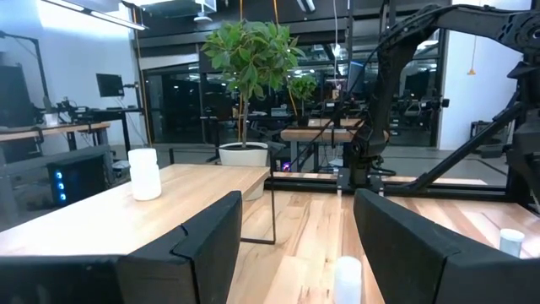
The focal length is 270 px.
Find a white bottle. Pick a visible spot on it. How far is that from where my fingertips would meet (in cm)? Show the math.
Where the fingertips would meet: at (298, 202), depth ≈ 11.0 cm
White bottle: at (145, 180), depth ≈ 33.1 cm
Ahead = object depth - fingertip depth = 33.1 - 11.0 = 22.1 cm
Right of the fingertips ≈ -16.5 cm
Down from the fingertips ≈ 1.2 cm
Distance = sqrt(ahead^2 + right^2 + down^2) = sqrt(22.1^2 + (-16.5)^2 + 1.2^2) = 27.6 cm
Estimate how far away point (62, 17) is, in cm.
380.0
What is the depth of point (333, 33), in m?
3.884
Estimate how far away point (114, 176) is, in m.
3.502
